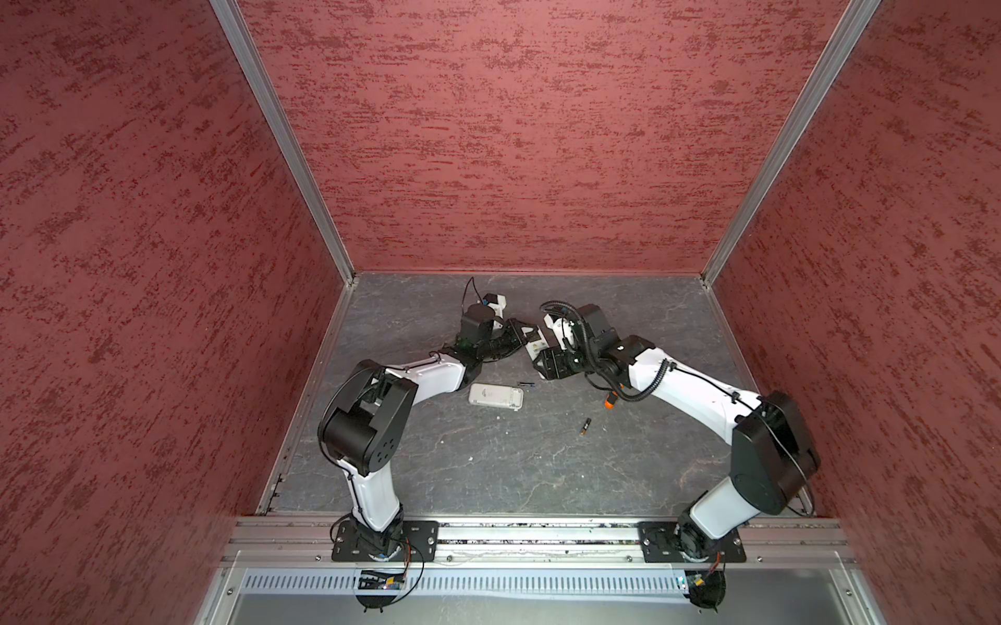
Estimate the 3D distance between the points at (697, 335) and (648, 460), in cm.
42.0
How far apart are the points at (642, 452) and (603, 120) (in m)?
0.781
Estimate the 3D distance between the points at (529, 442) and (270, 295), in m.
0.696
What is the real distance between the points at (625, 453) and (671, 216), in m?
0.682
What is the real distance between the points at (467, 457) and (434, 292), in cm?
53.3
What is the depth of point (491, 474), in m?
0.839
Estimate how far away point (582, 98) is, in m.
0.847
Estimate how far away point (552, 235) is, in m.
1.148
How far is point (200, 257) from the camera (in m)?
0.679
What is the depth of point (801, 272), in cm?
88.7
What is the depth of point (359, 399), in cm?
55.0
